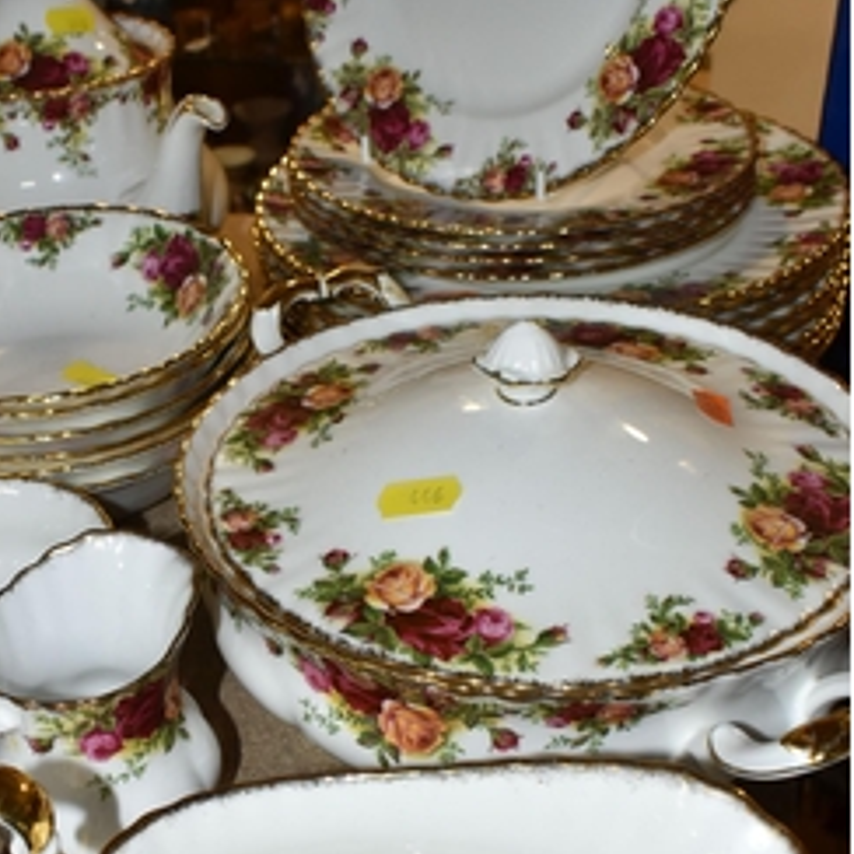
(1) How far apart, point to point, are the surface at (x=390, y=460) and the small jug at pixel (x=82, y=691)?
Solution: 12.3 cm
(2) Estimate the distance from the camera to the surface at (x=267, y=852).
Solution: 64.8 cm
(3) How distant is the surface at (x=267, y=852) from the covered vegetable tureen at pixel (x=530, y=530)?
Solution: 12.4 cm
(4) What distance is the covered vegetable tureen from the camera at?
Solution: 68.0 cm
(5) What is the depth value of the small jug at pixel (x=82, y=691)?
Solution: 72.9 cm
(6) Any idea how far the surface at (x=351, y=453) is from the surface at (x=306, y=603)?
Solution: 6.0 cm
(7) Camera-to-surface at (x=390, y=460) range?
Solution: 70.7 cm
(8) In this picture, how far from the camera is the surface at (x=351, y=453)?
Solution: 71.9 cm
